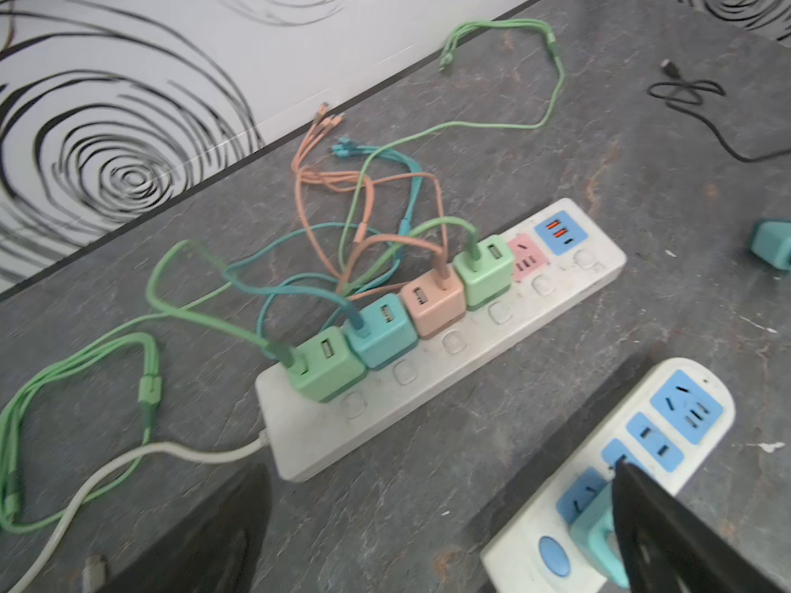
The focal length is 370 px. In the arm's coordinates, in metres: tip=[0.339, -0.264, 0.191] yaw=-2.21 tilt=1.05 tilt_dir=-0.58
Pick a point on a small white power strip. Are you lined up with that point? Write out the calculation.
Small white power strip: pixel (535, 559)
Going straight down, the gripper lands at: (465, 509)
Error right in the picture ≈ 0.041 m
Error up in the picture ≈ -0.025 m
Picture right, in the arm's axes = (cos(yaw), sin(yaw)) = (cos(-2.21), sin(-2.21)) = (-0.597, -0.803)
Picture up, in the arm's axes = (-sin(yaw), cos(yaw)) = (0.803, -0.597)
Move = error right · picture right + error up · picture up = 0.041 · (-0.597, -0.803) + (-0.025) · (0.803, -0.597) = (-0.045, -0.018) m
Goal = tip + move = (0.339, -0.264) + (-0.045, -0.018) = (0.294, -0.282) m
Length of the move = √((-0.045)² + (-0.018)²) = 0.048 m
Lined up (within 0.02 m)? 0.048 ≥ 0.02, so no
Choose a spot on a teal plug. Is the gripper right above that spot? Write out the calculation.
Teal plug: pixel (388, 337)
Going straight down, the gripper lands at: (465, 509)
Error right in the picture ≈ -0.045 m
Error up in the picture ≈ 0.089 m
Picture right, in the arm's axes = (cos(yaw), sin(yaw)) = (cos(-2.21), sin(-2.21)) = (-0.597, -0.803)
Picture up, in the arm's axes = (-sin(yaw), cos(yaw)) = (0.803, -0.597)
Move = error right · picture right + error up · picture up = -0.045 · (-0.597, -0.803) + 0.089 · (0.803, -0.597) = (0.098, -0.017) m
Goal = tip + move = (0.339, -0.264) + (0.098, -0.017) = (0.437, -0.281) m
Length of the move = √(0.098² + (-0.017)²) = 0.099 m
Lined up (within 0.02 m)? 0.099 ≥ 0.02, so no
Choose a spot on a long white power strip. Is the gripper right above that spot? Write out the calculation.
Long white power strip: pixel (568, 259)
Going straight down, the gripper lands at: (465, 509)
Error right in the picture ≈ 0.093 m
Error up in the picture ≈ 0.163 m
Picture right, in the arm's axes = (cos(yaw), sin(yaw)) = (cos(-2.21), sin(-2.21)) = (-0.597, -0.803)
Picture up, in the arm's axes = (-sin(yaw), cos(yaw)) = (0.803, -0.597)
Move = error right · picture right + error up · picture up = 0.093 · (-0.597, -0.803) + 0.163 · (0.803, -0.597) = (0.075, -0.172) m
Goal = tip + move = (0.339, -0.264) + (0.075, -0.172) = (0.414, -0.436) m
Length of the move = √(0.075² + (-0.172)²) = 0.188 m
Lined up (within 0.02 m)? 0.188 ≥ 0.02, so no
